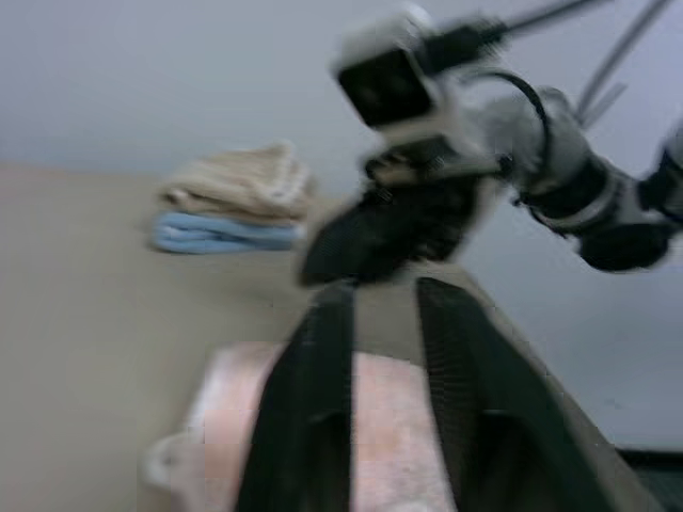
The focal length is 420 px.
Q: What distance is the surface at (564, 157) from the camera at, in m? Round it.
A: It's about 0.28 m away.
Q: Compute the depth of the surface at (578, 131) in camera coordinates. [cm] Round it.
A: I'd estimate 28 cm.
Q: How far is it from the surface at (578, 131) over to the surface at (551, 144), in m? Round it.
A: I'd say 0.03 m.
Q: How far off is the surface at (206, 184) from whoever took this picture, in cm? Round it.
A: I'd estimate 40 cm.
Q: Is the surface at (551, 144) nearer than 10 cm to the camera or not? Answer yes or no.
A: no
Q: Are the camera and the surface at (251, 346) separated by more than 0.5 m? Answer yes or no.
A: no
